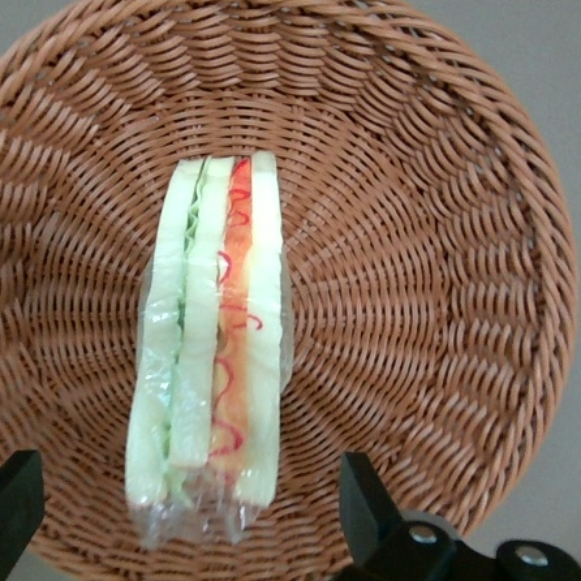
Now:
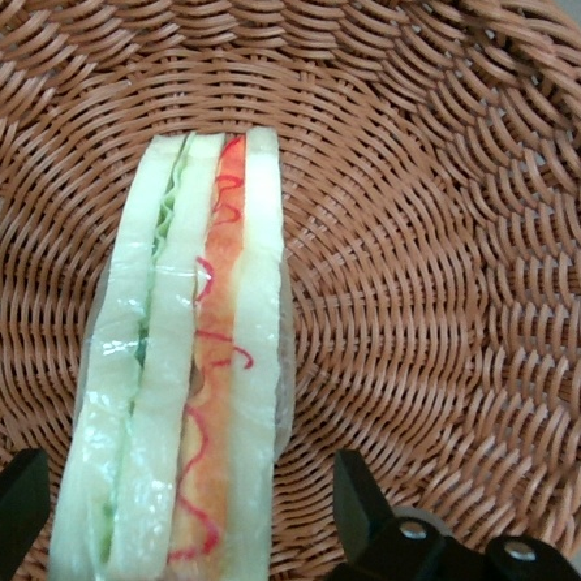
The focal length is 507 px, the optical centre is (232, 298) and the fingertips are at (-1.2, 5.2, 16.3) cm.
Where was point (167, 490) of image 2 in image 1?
[207, 406]
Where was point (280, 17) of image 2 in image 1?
[275, 66]
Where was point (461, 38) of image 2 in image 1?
[412, 81]
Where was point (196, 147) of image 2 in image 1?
[212, 168]
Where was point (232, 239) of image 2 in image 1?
[244, 236]
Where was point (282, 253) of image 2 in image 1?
[281, 247]
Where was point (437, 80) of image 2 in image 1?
[398, 110]
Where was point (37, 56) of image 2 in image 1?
[87, 102]
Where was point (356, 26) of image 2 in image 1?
[333, 72]
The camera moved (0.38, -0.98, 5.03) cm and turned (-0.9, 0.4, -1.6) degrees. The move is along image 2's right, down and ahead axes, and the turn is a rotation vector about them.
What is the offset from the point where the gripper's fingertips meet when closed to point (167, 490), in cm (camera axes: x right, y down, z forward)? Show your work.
Match in image 1: (207, 406)
Lens distortion: small
Corrected for the turn = (207, 406) rotated by (0.9, -0.4, 1.6) degrees = (201, 397)
Disparity in y = 397 − 490 = -93 px
Pixels from centre = 397 − 298 = 99 px
Depth = (focal length × move down − pixels from centre × move ahead) / disparity = (507 × (-0.98) − 99 × 5.03) / (-93) = (-496.86 − 497.97) / (-93) = -994.83 / (-93) = 10.7 cm
Right of the camera = (x − centre x) × depth / focal length = (167 − 232) × 10.7 / 507 = -1.4 cm
Down from the camera = (y − centre y) × depth / focal length = (490 − 298) × 10.7 / 507 = 4.1 cm
From the fingertips = (right, down, depth) − fingertips = (-1.4, 4.1, 10.7) − (-1.2, 5.2, 16.3) = (-0.2, -1.1, -5.6) cm
Between the fingers? no
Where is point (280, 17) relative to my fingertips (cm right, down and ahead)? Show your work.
Match in image 1: (275, 66)
Lens distortion: small
Corrected for the turn = (275, 66) rotated by (0.9, -0.4, 1.6) degrees = (278, 58)
Disparity in y = 58 − 17 = 41 px
Pixels from centre = 58 − 298 = -240 px
Depth = (focal length × move down − pixels from centre × move ahead) / disparity = (507 × (-0.98) − (-240) × 5.03) / 41 = (-496.86 − (-1207.2)) / 41 = 710.34 / 41 = 17.3 cm
Right of the camera = (x − centre x) × depth / focal length = (280 − 232) × 17.3 / 507 = 1.6 cm
Down from the camera = (y − centre y) × depth / focal length = (17 − 298) × 17.3 / 507 = -9.6 cm
From the fingertips = (right, down, depth) − fingertips = (1.6, -9.6, 17.3) − (-1.2, 5.2, 16.3) = (2.8, -14.8, 1.0) cm
Between the fingers? no
